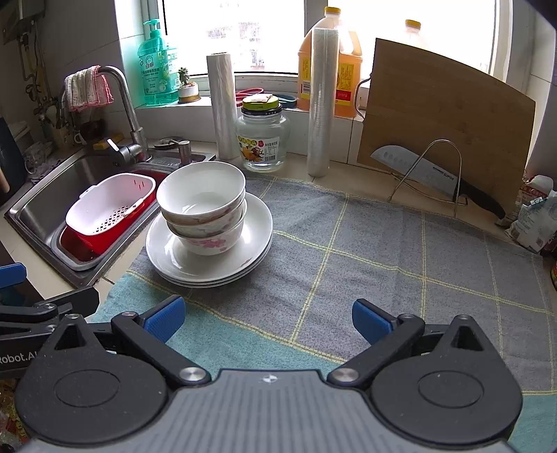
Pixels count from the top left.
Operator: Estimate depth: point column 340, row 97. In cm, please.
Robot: 47.2 centimetres
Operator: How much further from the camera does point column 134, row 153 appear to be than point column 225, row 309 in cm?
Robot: 27.2 centimetres
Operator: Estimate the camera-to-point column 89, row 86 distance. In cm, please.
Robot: 42.6 centimetres
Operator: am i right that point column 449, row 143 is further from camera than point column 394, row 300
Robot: Yes
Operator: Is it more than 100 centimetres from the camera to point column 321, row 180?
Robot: No
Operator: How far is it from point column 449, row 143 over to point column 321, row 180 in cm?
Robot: 27.2 centimetres
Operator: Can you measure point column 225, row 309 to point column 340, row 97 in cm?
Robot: 46.3 centimetres
